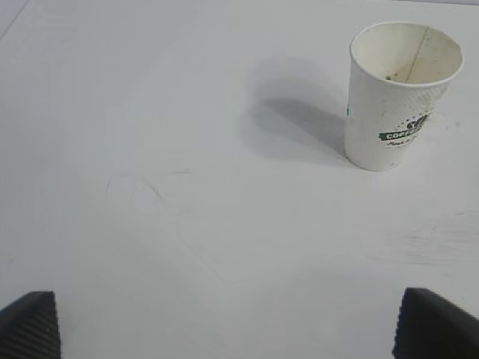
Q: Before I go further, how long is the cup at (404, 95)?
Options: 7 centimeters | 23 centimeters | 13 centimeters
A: 13 centimeters
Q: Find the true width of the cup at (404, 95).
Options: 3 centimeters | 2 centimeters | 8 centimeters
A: 8 centimeters
